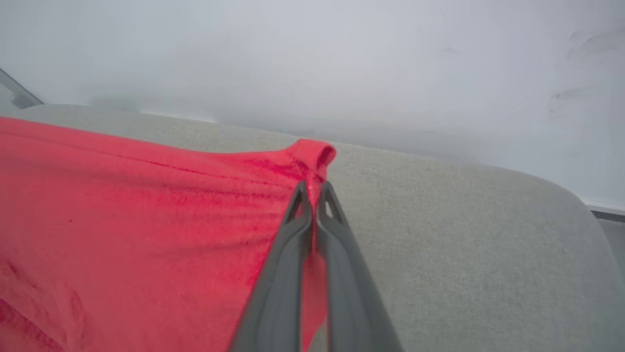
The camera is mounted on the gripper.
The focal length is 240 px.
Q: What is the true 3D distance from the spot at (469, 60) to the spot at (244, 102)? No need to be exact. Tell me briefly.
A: Best guess: 45 centimeters.
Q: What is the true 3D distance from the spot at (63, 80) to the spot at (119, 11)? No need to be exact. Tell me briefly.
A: Best guess: 42 centimeters.
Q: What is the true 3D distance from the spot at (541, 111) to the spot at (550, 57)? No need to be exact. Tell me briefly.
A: Best guess: 11 centimeters.
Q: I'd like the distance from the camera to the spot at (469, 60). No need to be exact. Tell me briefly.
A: I'd say 37 centimeters.
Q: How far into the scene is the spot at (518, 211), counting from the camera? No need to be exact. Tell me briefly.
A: The spot at (518, 211) sits about 28 centimeters away.
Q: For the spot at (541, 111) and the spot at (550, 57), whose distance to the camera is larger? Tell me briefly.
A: It's the spot at (541, 111).
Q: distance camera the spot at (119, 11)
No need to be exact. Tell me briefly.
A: 43 centimeters, roughly.
